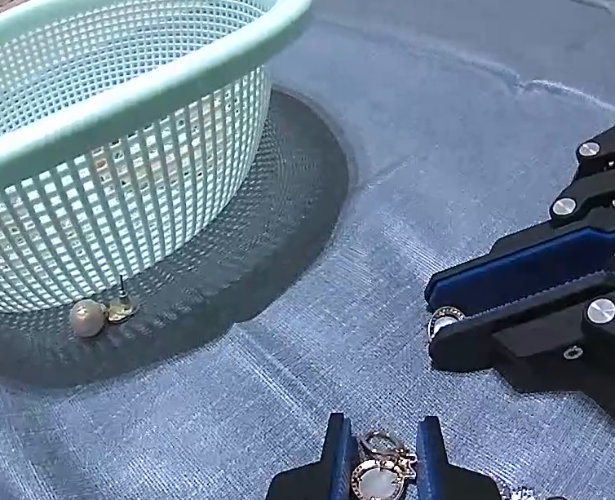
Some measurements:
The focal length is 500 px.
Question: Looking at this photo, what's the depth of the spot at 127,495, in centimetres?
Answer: 10.4 centimetres.

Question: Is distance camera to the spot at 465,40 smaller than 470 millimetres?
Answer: Yes.

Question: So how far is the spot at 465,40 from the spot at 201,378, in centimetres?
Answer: 26.6 centimetres.

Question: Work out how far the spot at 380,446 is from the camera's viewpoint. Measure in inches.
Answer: 4.3 inches.

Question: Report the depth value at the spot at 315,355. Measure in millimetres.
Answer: 132 millimetres.

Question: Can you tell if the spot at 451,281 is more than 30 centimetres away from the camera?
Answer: No.

